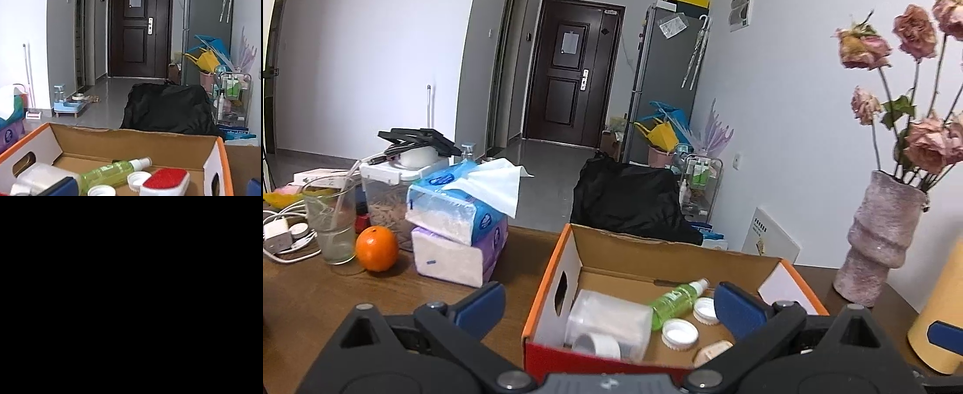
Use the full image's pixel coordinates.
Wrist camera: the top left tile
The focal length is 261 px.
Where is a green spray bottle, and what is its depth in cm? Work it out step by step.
Position in the image: (114, 172)
Edge pixels: (112, 162), (117, 187)
Size in the image = √((117 − 112)² + (187 − 162)²) = 25 px
Physical size ≈ 4.1 cm
Depth = focal length × physical size ÷ size in the image = 261 × 4.1 ÷ 25 = 42.8 cm
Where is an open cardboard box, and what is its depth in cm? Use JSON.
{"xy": [224, 181], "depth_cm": 32.7}
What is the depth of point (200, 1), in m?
2.725
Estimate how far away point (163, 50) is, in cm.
463.8
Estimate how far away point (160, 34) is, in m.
4.543
